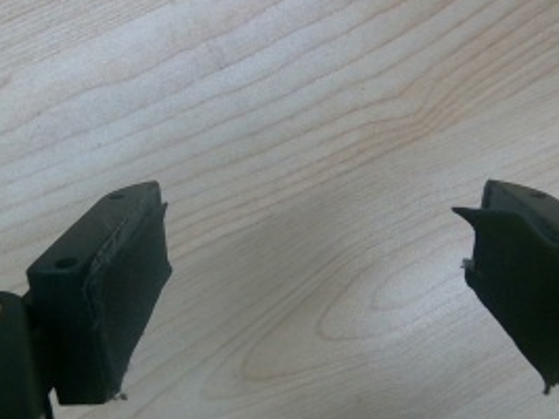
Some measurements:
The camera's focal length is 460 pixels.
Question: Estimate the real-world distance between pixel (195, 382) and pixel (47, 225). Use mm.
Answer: 76 millimeters

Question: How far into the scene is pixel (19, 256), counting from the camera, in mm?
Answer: 160 millimeters

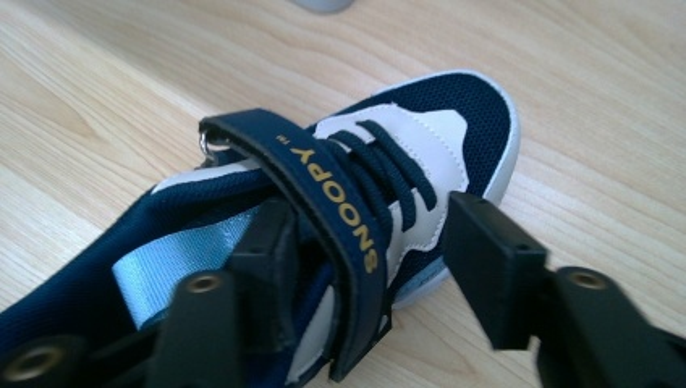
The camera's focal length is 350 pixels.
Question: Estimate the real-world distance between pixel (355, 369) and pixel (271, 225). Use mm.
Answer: 118 millimeters

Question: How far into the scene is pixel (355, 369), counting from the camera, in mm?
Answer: 169 millimeters

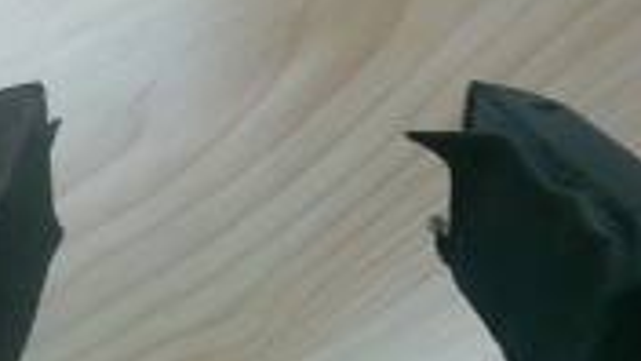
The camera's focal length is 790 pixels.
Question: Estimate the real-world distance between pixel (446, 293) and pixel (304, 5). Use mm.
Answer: 90 millimeters

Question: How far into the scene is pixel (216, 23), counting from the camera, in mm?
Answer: 228 millimeters

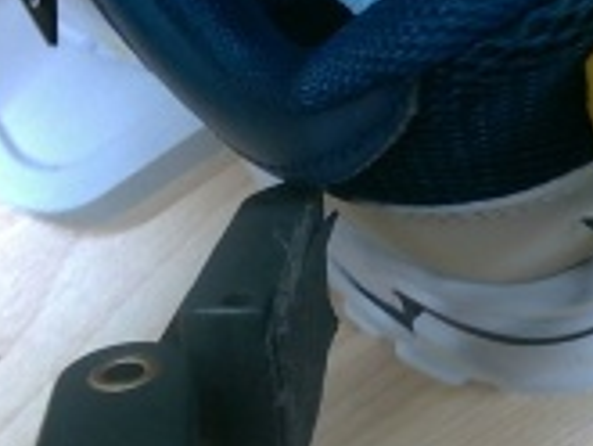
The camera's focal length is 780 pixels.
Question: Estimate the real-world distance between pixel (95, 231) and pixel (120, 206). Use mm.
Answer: 9 millimeters

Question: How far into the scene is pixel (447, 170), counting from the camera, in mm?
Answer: 116 millimeters

